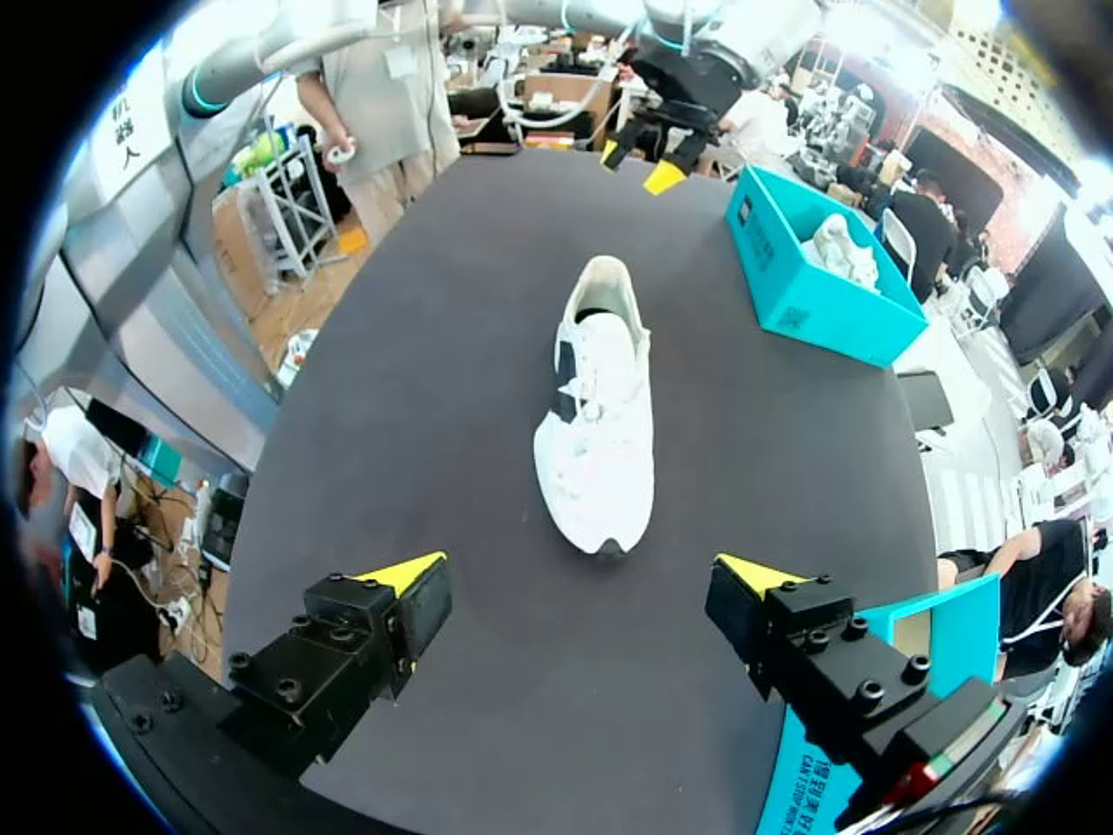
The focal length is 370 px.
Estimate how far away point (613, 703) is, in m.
0.26
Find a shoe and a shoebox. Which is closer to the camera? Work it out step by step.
Shoe: at (593, 442), depth: about 30.4 cm
Shoebox: at (774, 213), depth: about 44.2 cm
Compare the depths: 30.4 < 44.2
Closer to the camera: shoe
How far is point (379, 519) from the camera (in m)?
0.32
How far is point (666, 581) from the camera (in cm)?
32.3
